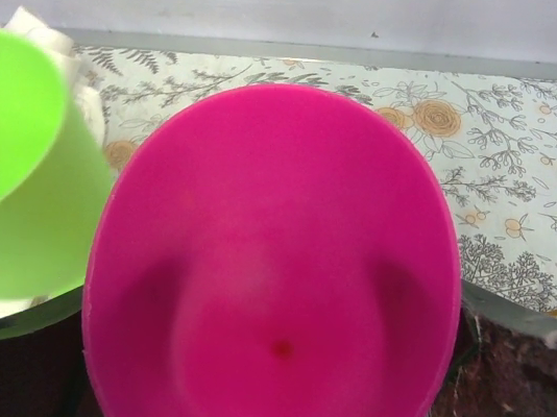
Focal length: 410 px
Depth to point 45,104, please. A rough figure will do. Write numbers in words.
Fifteen centimetres.
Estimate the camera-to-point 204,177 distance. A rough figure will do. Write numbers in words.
Ten centimetres.
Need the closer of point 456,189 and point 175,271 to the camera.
Point 175,271.
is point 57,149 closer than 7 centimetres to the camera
No.
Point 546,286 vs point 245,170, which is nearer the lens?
Point 245,170.
